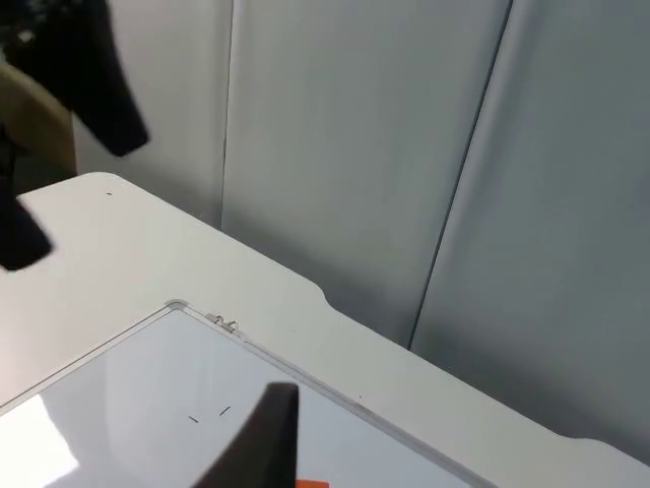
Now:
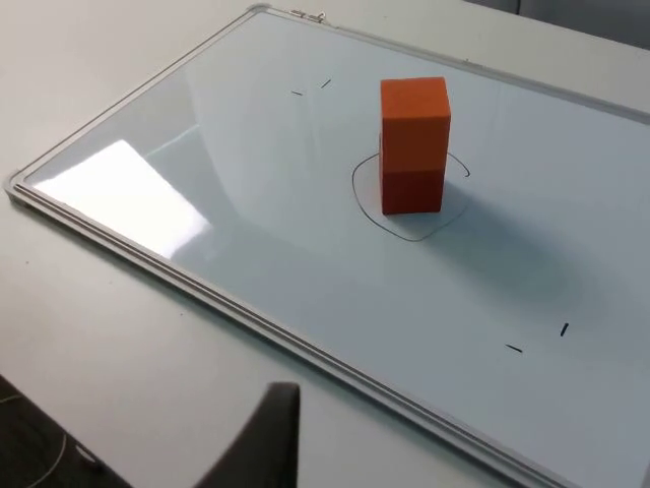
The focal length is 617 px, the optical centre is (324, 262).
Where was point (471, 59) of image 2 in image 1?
[364, 402]
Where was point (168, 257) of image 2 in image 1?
out of view
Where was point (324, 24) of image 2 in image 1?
[235, 336]
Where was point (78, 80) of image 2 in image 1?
out of view
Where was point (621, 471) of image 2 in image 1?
out of view
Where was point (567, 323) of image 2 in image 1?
out of view
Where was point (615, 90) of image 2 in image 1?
[486, 465]
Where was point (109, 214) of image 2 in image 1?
out of view
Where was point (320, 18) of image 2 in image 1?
[232, 327]
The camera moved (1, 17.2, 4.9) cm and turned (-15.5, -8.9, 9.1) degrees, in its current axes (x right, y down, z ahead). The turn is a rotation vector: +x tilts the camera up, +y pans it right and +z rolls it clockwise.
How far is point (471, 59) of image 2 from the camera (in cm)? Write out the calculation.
Match in image 1: (364, 402)
Lens distortion: small
Corrected for the turn = (364, 402) rotated by (15.5, 8.9, -9.1) degrees = (469, 219)
Shift in y = 219 − 59 = 160 px
Pixels from centre = 219 − 262 = -43 px
Depth = (focal length × move down − pixels from centre × move ahead) / shift = (617 × 17.2 − (-43) × 4.9) / 160 = (10612.4 − (-210.7)) / 160 = 10823.1 / 160 = 67.6 cm
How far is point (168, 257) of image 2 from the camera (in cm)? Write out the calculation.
Match in image 1: out of view, so can't triangulate
Estimated depth ≈ 51.1 cm
